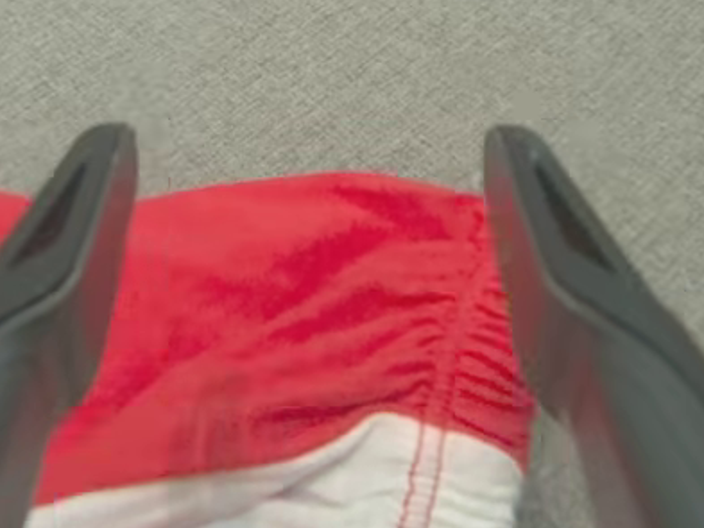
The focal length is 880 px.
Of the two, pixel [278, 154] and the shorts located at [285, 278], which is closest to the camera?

shorts located at [285, 278]

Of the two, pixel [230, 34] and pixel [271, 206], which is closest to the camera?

pixel [271, 206]

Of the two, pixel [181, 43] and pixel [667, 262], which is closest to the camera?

pixel [667, 262]

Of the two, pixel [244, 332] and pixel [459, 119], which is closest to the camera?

pixel [244, 332]

